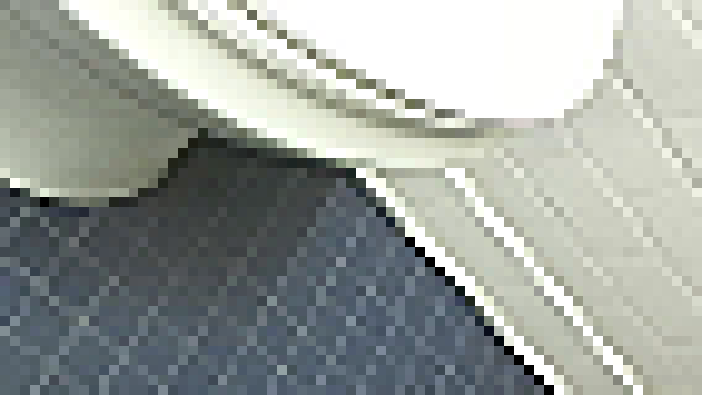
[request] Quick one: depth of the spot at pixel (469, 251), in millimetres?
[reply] Estimated at 1147 mm.
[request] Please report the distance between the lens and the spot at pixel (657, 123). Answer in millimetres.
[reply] Estimated at 900 mm.
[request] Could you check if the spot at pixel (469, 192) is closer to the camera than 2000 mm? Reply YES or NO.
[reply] YES
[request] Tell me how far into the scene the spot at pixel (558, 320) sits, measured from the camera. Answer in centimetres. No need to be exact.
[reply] It's roughly 117 cm from the lens.
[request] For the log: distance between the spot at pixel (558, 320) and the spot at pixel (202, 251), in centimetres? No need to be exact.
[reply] Close to 50 cm.
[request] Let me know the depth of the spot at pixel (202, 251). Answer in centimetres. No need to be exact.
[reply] The spot at pixel (202, 251) sits about 93 cm away.
